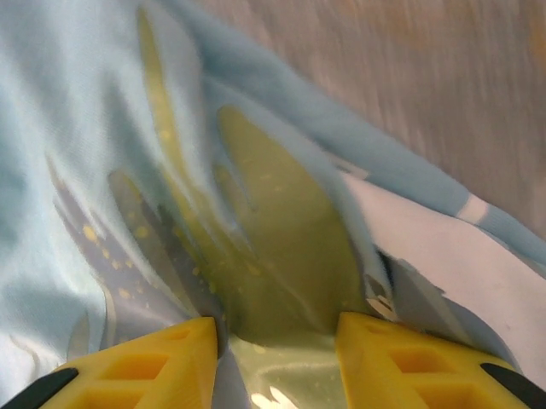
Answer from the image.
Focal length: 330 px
Q: What distance is the printed fabric located at (273, 231) from the camera at? Roughly is fine.
A: From the viewpoint of this photo, the printed fabric located at (273, 231) is 3 inches away.
Q: What distance is the spot at (441, 177) from the camera at? Roughly is fine.
A: Relative to the camera, the spot at (441, 177) sits at a depth of 3 inches.
Q: The spot at (385, 191) is how far from the spot at (473, 130)? Roughly is fine.
A: The vector from the spot at (473, 130) to the spot at (385, 191) has a length of 1 inch.
Q: Report the depth value at the spot at (385, 191). Roughly is fine.
A: The spot at (385, 191) appears at a camera distance of 3 inches.
